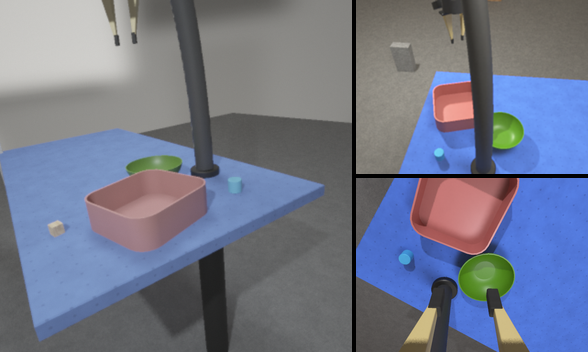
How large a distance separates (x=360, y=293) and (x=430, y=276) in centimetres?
132.5

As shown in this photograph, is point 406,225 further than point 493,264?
No

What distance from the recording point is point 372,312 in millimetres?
1584

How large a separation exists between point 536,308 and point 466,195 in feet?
1.59

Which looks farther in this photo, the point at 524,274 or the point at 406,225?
the point at 524,274

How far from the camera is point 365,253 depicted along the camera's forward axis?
481 mm

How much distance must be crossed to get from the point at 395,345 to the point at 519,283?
1883 mm

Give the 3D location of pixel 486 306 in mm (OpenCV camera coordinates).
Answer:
(54, 160, 603)

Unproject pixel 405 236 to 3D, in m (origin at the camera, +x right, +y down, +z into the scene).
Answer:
(-0.196, -0.083, 0.461)

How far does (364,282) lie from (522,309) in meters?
1.41

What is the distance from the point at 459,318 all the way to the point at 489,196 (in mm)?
457

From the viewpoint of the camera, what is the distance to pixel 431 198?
411mm

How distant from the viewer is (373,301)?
151.6 cm

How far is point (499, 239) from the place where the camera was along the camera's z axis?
1.560ft

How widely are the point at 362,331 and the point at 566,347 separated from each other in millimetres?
1931

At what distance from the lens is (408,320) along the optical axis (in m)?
1.65

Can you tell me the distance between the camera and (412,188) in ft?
1.31

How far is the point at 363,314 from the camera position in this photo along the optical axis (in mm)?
1595

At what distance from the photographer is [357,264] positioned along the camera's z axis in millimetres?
498

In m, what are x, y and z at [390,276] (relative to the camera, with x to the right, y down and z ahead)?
(-0.273, 0.040, 0.524)
